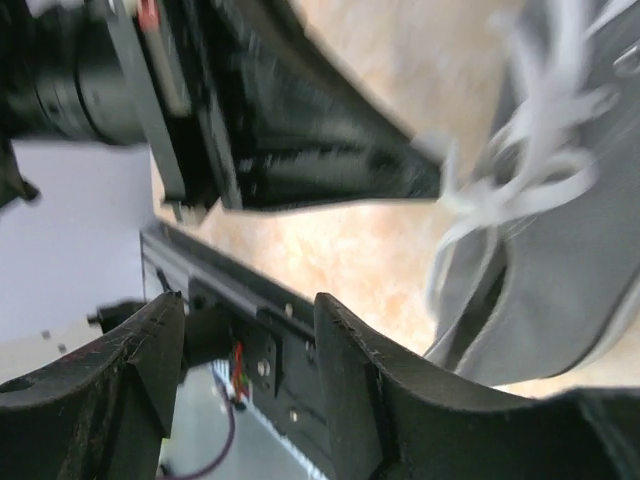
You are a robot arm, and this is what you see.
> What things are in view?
Black grippers, a grey item with white cord, a tabletop, cables
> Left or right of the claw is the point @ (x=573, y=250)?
right
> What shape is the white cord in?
Loops, like a bow
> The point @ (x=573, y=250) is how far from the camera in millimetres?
159 mm
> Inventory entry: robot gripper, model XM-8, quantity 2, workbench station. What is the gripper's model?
The gripper's model is XM-8.
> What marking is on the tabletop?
Pale, mottled speckling
